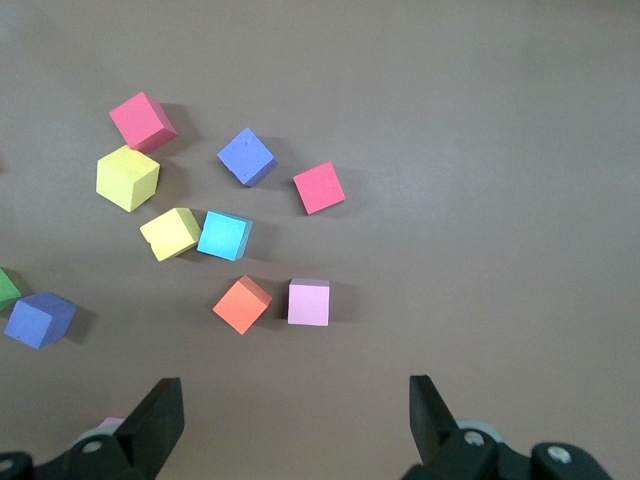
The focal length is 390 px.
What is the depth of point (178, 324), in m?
0.640
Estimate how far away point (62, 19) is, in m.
0.607
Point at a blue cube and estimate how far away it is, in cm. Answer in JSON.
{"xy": [250, 160], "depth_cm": 55.7}
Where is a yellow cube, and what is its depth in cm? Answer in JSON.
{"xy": [127, 174], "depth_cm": 54.5}
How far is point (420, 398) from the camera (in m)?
0.131
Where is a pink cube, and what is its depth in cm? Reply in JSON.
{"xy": [145, 127], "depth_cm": 55.9}
